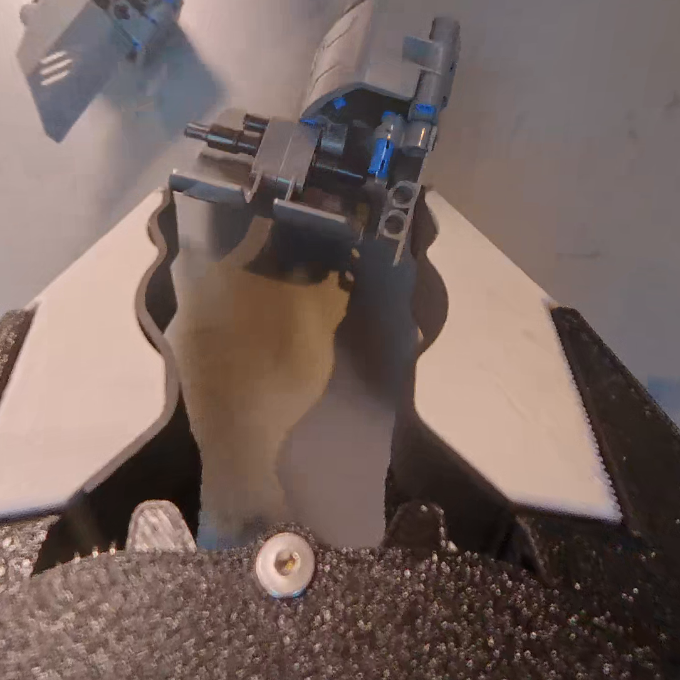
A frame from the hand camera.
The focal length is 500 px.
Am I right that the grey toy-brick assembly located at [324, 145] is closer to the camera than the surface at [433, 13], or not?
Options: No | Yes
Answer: Yes
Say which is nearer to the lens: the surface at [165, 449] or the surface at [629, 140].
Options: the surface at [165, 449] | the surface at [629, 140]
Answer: the surface at [165, 449]
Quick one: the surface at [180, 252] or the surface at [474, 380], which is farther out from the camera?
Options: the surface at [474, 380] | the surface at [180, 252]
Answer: the surface at [180, 252]
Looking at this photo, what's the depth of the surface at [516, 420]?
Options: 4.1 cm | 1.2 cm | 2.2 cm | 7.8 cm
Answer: 7.8 cm
